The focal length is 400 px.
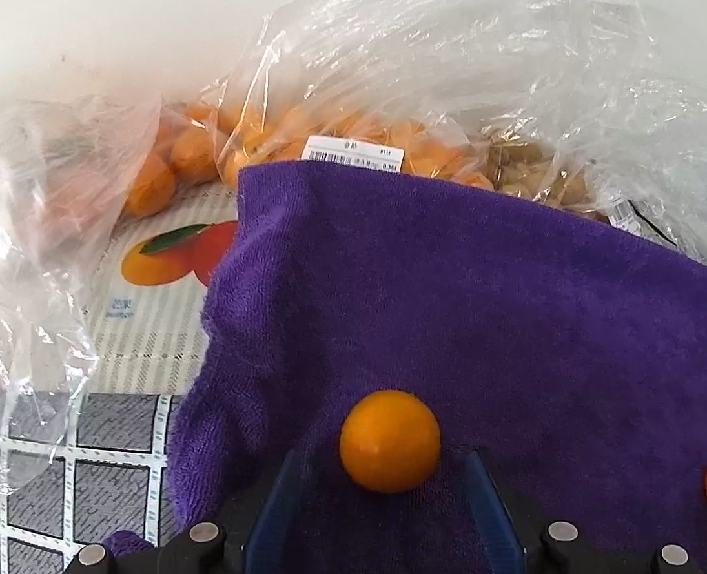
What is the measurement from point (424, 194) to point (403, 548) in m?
0.156

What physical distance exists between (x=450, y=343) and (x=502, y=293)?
44 mm

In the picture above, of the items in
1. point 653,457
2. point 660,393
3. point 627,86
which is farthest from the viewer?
point 627,86

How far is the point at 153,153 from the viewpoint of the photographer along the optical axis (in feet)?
0.696

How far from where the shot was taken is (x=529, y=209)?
190 millimetres

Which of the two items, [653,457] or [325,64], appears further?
[325,64]

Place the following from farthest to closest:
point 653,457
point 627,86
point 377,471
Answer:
point 627,86, point 653,457, point 377,471

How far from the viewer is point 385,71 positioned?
223mm

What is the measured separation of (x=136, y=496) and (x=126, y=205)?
0.167 meters

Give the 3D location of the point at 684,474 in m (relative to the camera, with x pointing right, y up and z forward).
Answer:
(0.164, -0.085, 0.129)

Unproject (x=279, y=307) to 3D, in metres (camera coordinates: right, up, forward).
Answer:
(-0.027, -0.007, 0.143)

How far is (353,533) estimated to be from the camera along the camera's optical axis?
11.6 cm

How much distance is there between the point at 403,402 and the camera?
122 millimetres

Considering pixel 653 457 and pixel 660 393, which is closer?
pixel 653 457

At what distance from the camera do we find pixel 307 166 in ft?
0.618

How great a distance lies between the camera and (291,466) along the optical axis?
0.101 m

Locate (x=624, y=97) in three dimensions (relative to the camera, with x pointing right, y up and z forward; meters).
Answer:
(0.190, 0.150, 0.217)

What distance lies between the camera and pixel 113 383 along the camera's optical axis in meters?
0.150

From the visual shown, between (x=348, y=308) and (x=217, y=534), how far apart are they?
11.6 centimetres

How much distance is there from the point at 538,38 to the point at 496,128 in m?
0.077

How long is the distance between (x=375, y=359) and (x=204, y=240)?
119mm

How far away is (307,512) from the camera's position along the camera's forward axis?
0.393ft
